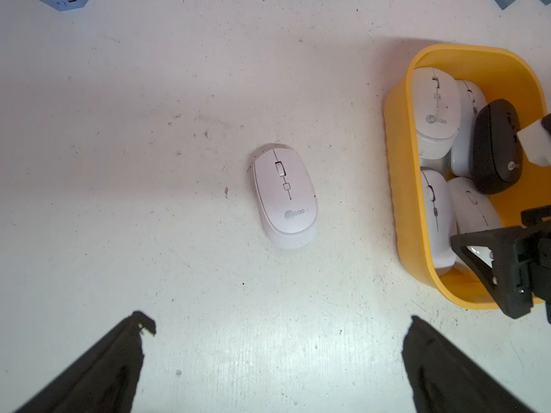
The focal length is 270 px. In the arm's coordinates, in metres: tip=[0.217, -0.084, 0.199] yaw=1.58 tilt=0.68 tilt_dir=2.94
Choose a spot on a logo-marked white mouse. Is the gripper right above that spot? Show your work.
Logo-marked white mouse: pixel (285, 197)
Going straight down, the gripper lands at: (241, 272)
Error right in the image ≈ 0.042 m
Error up in the image ≈ 0.069 m
Image right, in the arm's axes = (cos(yaw), sin(yaw)) = (cos(1.58), sin(1.58)) = (-0.009, 1.000)
Image up, in the arm's axes = (-sin(yaw), cos(yaw)) = (-1.000, -0.009)
Move = error right * image right + error up * image up = 0.042 * (-0.009, 1.000) + 0.069 * (-1.000, -0.009) = (-0.069, 0.041) m
Target = tip + move = (0.217, -0.084) + (-0.069, 0.041) = (0.148, -0.043) m
Distance to move = sqrt((-0.069)^2 + 0.041^2) = 0.080 m
Lined up (within 0.02 m)? 0.080 >= 0.02, so no
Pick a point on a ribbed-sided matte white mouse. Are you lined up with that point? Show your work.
Ribbed-sided matte white mouse: pixel (435, 109)
Going straight down, the gripper lands at: (241, 272)
Error right in the image ≈ 0.192 m
Error up in the image ≈ 0.152 m
Image right, in the arm's axes = (cos(yaw), sin(yaw)) = (cos(1.58), sin(1.58)) = (-0.009, 1.000)
Image up, in the arm's axes = (-sin(yaw), cos(yaw)) = (-1.000, -0.009)
Move = error right * image right + error up * image up = 0.192 * (-0.009, 1.000) + 0.152 * (-1.000, -0.009) = (-0.154, 0.191) m
Target = tip + move = (0.217, -0.084) + (-0.154, 0.191) = (0.063, 0.107) m
Distance to move = sqrt((-0.154)^2 + 0.191^2) = 0.245 m
Lined up (within 0.02 m)? 0.245 >= 0.02, so no
